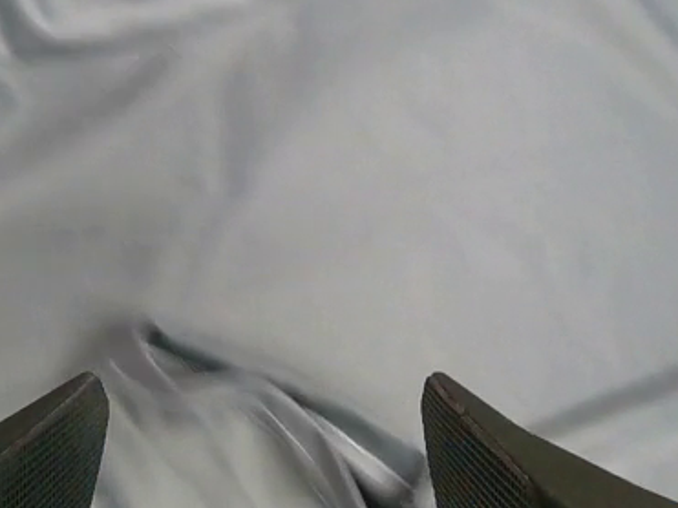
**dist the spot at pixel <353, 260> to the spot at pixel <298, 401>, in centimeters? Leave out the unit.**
5.0

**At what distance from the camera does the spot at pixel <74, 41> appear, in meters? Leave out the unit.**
0.188

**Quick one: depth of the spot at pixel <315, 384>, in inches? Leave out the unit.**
9.4

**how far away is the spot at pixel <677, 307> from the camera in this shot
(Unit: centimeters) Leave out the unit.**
31.4

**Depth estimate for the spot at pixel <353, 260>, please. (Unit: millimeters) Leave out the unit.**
237

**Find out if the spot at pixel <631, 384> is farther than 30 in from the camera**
No

